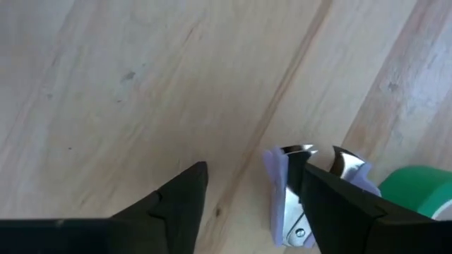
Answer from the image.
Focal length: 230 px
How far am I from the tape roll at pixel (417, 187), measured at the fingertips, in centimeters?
The fingertips are 8.3 centimeters from the tape roll at pixel (417, 187).
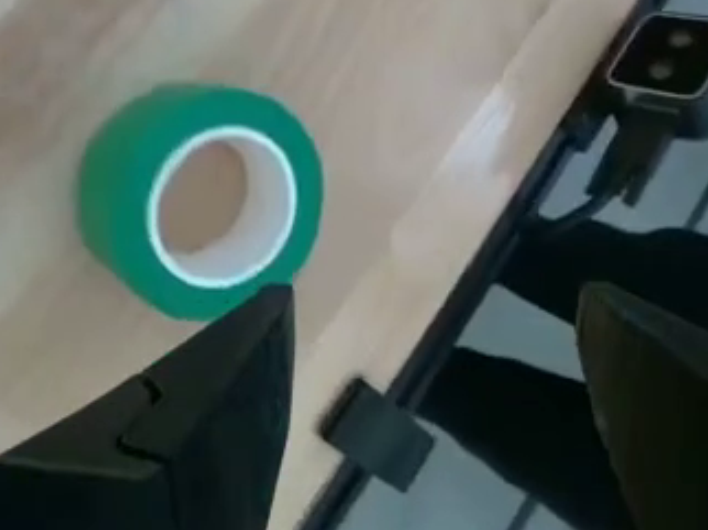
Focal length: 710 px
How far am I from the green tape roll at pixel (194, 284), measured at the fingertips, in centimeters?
The fingertips are 8.8 centimeters from the green tape roll at pixel (194, 284).
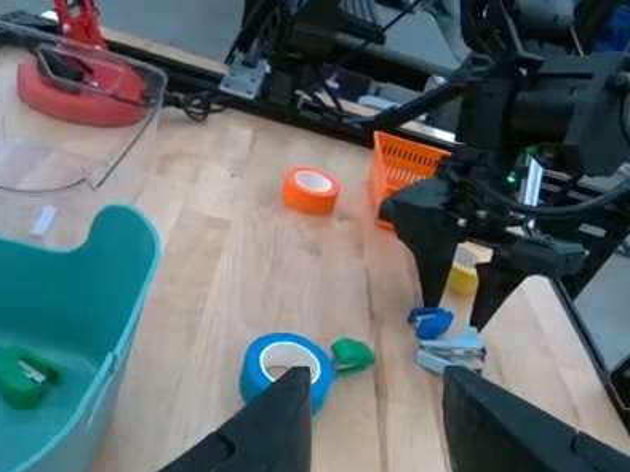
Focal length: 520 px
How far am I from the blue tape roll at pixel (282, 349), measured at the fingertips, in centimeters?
The fingertips are 25.9 centimeters from the blue tape roll at pixel (282, 349).
